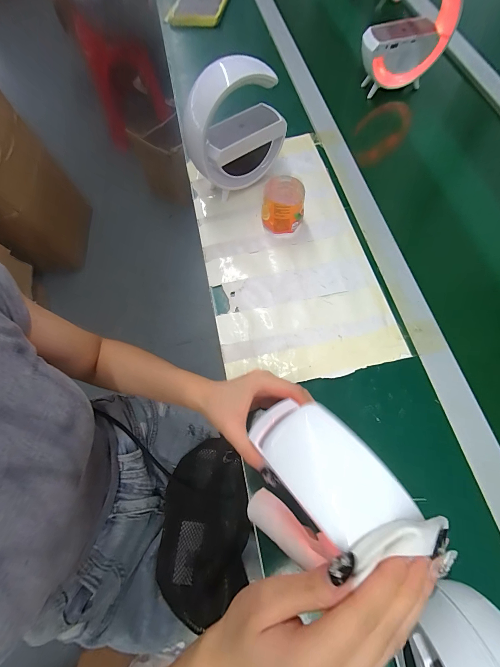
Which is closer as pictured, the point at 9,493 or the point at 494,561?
the point at 9,493

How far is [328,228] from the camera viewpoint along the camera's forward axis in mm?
444

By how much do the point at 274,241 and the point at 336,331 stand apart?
174 mm

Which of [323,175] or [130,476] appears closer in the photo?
[130,476]

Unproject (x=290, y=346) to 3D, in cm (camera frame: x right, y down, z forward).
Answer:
(5.3, 1.7, 37.4)

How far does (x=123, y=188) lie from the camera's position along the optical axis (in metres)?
1.800

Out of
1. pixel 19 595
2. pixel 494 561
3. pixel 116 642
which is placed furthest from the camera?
pixel 116 642

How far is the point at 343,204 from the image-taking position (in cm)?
45.5

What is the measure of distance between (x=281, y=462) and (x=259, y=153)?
1.422 ft

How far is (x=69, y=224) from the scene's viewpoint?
56.70 inches

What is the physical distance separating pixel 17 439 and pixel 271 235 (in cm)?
39.2

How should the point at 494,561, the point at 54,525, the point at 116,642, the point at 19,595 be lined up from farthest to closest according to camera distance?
the point at 116,642
the point at 494,561
the point at 54,525
the point at 19,595

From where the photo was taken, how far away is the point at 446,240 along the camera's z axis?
1.853 feet

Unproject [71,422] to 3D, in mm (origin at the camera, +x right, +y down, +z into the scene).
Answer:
(-168, 84, 266)

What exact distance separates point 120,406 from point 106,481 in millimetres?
124

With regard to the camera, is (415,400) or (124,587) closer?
(415,400)

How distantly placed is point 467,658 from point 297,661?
0.124m

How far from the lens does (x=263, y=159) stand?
1.449 feet

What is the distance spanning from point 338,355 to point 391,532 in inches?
8.82

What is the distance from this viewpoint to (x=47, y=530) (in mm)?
229

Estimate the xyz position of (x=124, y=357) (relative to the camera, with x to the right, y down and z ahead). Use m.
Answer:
(-0.176, 0.034, 0.396)

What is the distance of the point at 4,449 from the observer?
0.697 feet

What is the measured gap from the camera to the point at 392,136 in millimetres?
655
